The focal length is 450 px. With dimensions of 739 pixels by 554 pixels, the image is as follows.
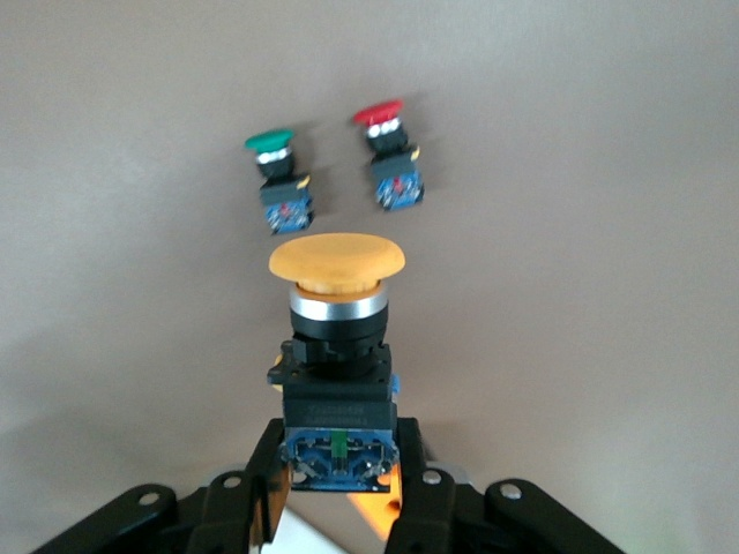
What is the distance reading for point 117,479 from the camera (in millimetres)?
553

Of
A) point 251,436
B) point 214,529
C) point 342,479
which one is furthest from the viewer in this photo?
point 251,436

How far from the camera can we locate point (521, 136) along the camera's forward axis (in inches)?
13.79

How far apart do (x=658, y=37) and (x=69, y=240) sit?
52.0 cm

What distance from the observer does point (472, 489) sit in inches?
4.72

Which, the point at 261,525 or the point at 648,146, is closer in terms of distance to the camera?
the point at 261,525

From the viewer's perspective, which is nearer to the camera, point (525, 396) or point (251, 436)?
point (525, 396)

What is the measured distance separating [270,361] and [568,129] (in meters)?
0.346

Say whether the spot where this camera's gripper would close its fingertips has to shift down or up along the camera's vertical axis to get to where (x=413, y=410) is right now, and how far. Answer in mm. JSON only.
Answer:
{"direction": "down", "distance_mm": 79}

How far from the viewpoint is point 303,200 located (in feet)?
1.178

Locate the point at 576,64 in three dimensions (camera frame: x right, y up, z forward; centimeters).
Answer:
(15.1, 15.8, 32.6)

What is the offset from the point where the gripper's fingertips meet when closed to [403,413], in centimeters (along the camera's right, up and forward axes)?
(4.4, -8.3, 30.9)

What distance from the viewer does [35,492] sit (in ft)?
1.875

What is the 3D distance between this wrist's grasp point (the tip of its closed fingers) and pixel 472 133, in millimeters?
272

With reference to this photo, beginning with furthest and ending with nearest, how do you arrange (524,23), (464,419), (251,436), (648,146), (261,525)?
(251,436)
(464,419)
(648,146)
(524,23)
(261,525)

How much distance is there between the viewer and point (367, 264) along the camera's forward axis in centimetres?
12.7

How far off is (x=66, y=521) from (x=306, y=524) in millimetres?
331

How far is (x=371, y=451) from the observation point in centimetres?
13.8

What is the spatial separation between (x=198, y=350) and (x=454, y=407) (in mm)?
273

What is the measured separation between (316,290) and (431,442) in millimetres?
408

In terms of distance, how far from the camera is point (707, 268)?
382 millimetres

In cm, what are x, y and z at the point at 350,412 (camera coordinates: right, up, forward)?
(-0.6, -4.0, 13.4)

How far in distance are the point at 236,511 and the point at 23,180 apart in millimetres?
433

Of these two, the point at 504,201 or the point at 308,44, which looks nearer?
the point at 308,44

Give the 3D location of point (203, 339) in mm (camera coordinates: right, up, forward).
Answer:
(-172, -62, 454)

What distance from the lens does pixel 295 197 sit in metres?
0.355

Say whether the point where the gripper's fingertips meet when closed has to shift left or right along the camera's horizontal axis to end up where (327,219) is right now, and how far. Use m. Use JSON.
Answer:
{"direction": "left", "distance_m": 0.028}
